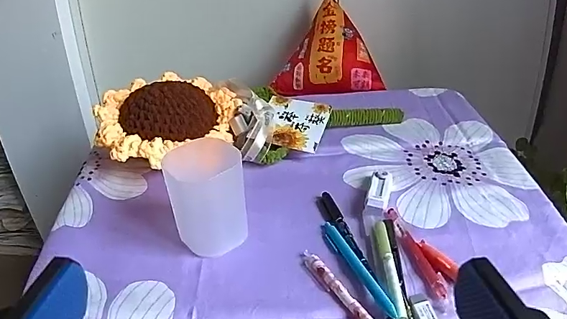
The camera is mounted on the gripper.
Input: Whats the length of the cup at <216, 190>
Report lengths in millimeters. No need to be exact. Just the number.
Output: 114
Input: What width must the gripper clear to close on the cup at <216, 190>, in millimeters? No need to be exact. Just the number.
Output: 68
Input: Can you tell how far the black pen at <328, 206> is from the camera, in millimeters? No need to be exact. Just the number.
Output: 469
